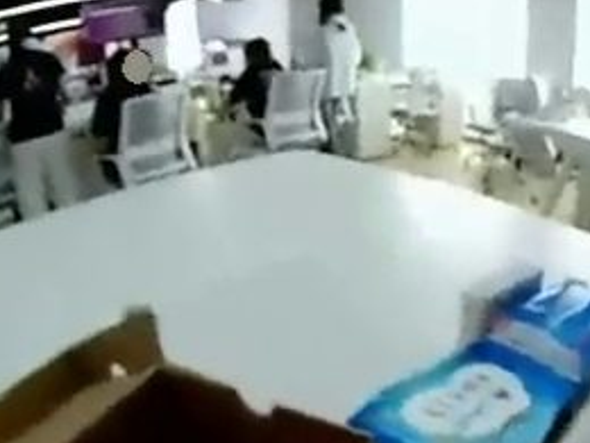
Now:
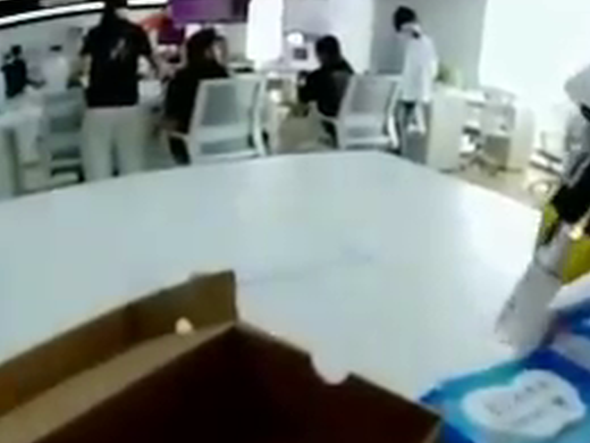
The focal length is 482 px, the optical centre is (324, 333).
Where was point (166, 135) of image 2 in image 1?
[97, 158]
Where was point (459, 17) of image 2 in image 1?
[376, 1]
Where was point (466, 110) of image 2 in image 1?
[392, 93]
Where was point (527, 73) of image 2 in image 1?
[450, 52]
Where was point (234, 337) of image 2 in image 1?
[161, 380]
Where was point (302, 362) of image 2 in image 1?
[229, 398]
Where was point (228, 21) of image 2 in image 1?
[144, 35]
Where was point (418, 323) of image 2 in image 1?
[354, 329]
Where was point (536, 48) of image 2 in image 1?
[457, 24]
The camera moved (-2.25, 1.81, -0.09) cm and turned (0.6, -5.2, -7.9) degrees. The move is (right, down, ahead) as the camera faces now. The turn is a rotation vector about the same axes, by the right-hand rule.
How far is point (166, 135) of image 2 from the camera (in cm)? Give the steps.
Same point in image 1: (97, 158)
Lens distortion: too large to triangulate
Depth by eye ≈ 259.8 cm
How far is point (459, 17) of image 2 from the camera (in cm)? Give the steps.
Same point in image 1: (376, 1)
Lens distortion: too large to triangulate
Depth by eye ≈ 507.3 cm
